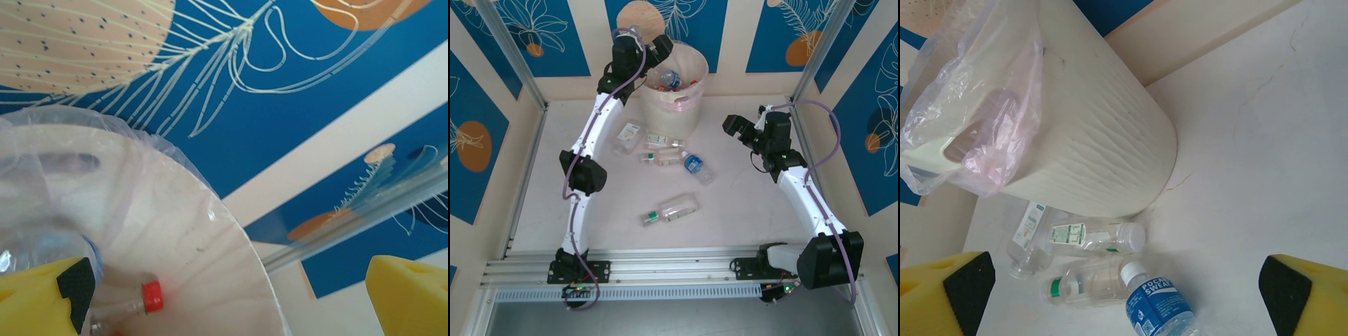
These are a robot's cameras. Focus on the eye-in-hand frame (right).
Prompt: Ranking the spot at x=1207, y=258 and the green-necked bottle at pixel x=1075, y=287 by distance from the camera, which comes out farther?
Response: I'd go with the green-necked bottle at pixel x=1075, y=287.

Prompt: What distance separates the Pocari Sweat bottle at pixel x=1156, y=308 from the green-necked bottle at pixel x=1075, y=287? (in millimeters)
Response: I'd say 143 mm.

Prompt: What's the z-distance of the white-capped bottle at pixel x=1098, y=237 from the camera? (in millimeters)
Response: Approximately 391 mm.

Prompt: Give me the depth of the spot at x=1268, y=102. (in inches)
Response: Roughly 14.1 in.

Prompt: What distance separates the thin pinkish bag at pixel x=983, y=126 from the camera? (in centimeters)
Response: Its depth is about 21.9 cm.

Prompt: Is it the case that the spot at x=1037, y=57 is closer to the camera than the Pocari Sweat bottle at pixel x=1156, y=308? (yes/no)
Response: Yes

